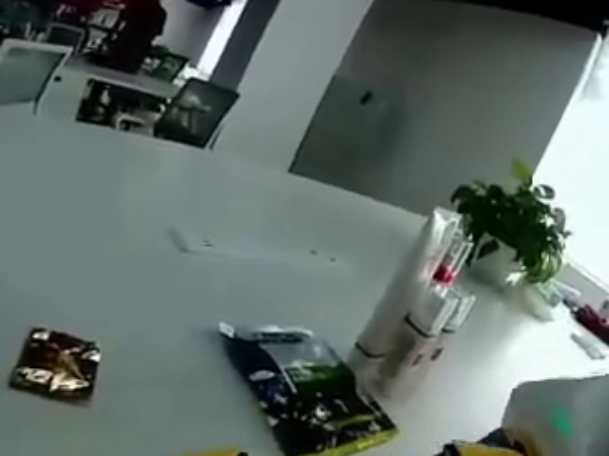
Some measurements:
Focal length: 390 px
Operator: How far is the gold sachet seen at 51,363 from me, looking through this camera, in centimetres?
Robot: 22.3 centimetres
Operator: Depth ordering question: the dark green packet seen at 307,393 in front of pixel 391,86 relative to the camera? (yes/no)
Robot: Yes
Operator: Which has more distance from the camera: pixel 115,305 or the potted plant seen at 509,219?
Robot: The potted plant seen at 509,219
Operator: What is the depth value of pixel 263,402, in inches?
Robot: 11.1 inches
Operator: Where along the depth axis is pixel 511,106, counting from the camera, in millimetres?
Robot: 2455 millimetres
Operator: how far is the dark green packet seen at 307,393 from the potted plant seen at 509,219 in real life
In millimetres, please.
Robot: 873 millimetres
